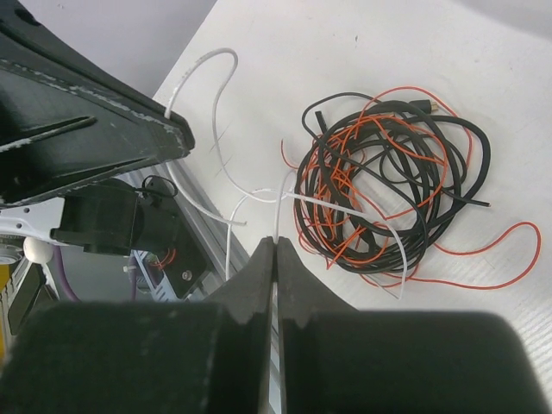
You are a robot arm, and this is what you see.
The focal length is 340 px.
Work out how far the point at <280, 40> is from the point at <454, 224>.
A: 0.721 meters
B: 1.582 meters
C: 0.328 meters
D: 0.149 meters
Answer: C
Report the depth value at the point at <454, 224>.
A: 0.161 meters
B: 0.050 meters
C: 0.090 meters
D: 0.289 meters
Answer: D
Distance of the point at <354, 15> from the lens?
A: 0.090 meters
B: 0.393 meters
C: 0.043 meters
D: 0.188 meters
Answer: B
